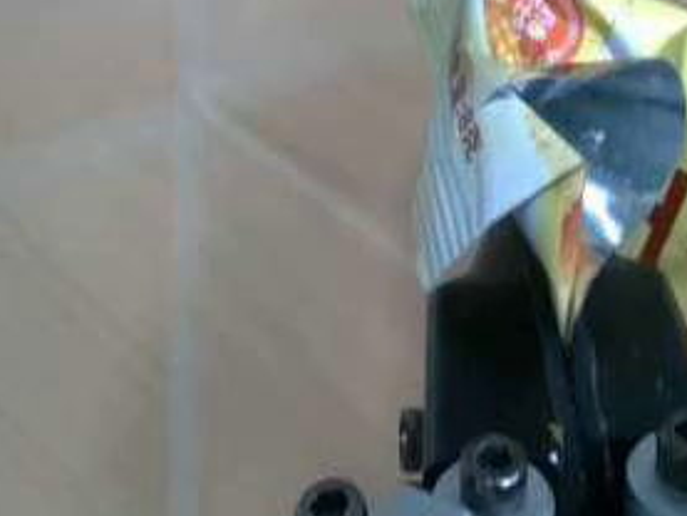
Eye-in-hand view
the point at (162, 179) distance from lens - 30.4 cm
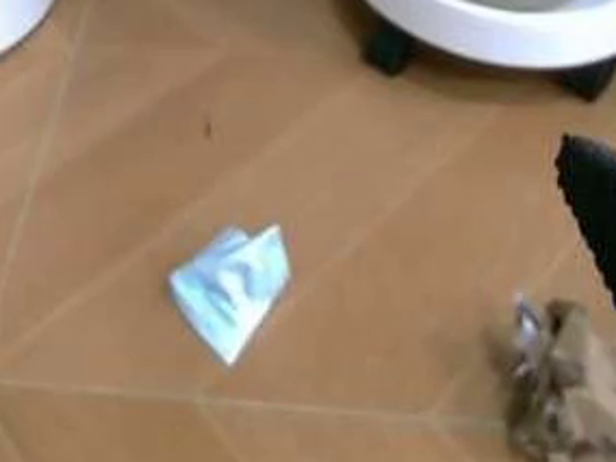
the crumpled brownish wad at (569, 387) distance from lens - 57.4 cm
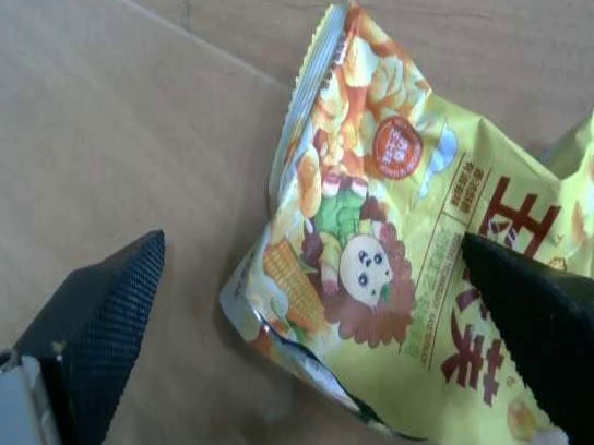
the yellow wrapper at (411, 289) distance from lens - 11.8 cm
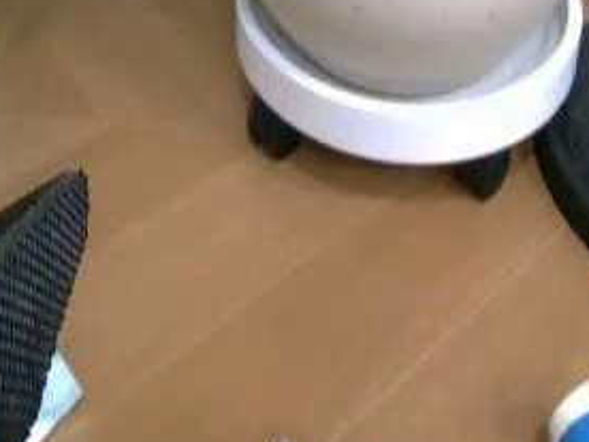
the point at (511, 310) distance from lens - 64.8 cm
